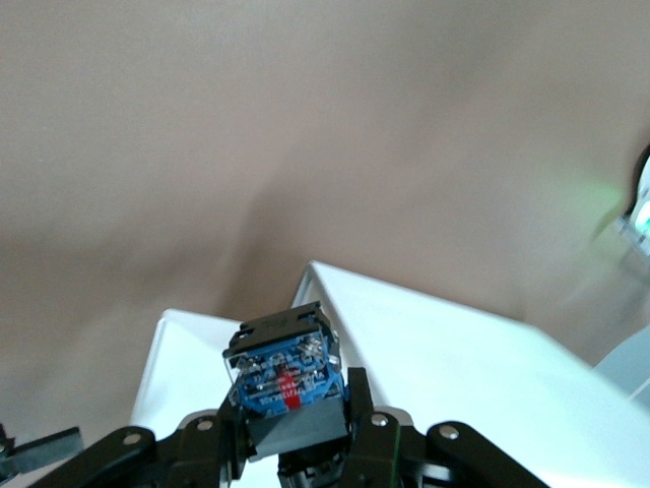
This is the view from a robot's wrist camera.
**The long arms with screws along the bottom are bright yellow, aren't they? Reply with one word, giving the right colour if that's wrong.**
Black

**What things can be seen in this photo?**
There are black robot parts with screws, a blue mechanical part with a red strip, large white panels, a glowing light at the right edge and a plain brownish surface behind.

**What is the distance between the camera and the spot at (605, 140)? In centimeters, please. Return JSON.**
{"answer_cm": 49.0}

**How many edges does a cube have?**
A cube has twelve edges.

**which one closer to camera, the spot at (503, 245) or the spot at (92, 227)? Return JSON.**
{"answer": "spot at (92, 227)"}

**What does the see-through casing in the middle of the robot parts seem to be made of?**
Clear plastic

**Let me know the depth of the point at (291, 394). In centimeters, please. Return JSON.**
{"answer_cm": 12.5}

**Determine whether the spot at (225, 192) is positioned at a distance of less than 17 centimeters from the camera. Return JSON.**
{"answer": false}

